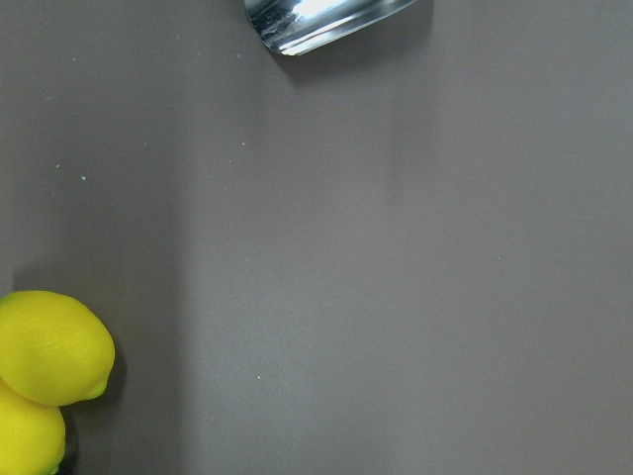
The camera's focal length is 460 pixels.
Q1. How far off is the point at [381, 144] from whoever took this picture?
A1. roughly 13.5 inches

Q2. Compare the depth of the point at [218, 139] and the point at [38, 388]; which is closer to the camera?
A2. the point at [38, 388]

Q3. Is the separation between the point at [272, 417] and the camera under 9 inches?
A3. no

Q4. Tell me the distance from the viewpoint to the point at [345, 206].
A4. roughly 13.6 inches

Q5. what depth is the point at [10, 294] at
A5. roughly 12.1 inches

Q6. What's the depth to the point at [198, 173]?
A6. roughly 13.2 inches

